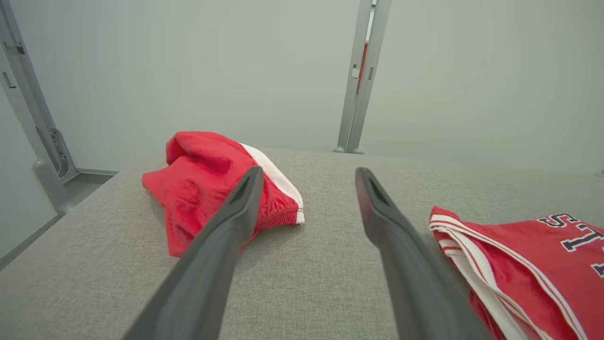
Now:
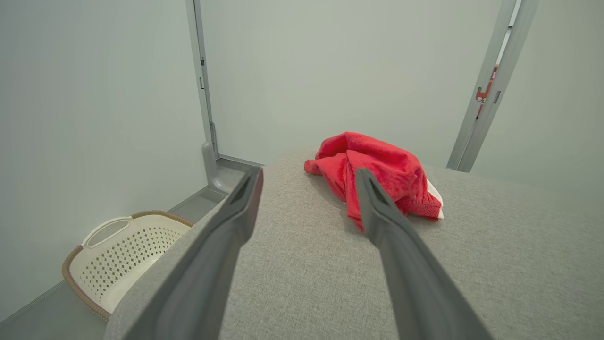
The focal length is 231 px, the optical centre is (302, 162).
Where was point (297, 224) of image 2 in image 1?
[110, 276]
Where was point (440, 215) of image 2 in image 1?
[298, 220]
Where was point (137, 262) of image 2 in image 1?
out of view
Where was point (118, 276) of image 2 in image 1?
out of view
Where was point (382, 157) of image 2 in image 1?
[212, 164]
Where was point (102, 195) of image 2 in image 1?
out of view
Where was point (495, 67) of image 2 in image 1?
[366, 44]
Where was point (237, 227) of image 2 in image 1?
on the gripper
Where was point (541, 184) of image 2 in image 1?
[414, 150]
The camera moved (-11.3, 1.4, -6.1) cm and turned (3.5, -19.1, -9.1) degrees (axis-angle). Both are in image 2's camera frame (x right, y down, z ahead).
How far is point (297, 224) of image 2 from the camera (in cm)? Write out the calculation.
Same point in image 1: (110, 276)
Lens distortion: too large to triangulate
Estimated depth ~ 31.4 cm
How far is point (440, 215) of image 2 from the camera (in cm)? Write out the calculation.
Same point in image 1: (298, 220)
Lens distortion: small
With the camera's turn undone = (298, 220) rotated by (-3.5, 19.1, 9.1) degrees = (367, 243)
Shift in x = 367 - 440 = -73 px
Pixels from centre = 367 - 302 = 65 px
Depth = (focal length * move right - pixels from centre * move ahead) / shift = (231 * (-11.3) - 65 * (-6.1)) / (-73) = (-2610.3 - (-396.5)) / (-73) = -2213.8 / (-73) = 30.3 cm
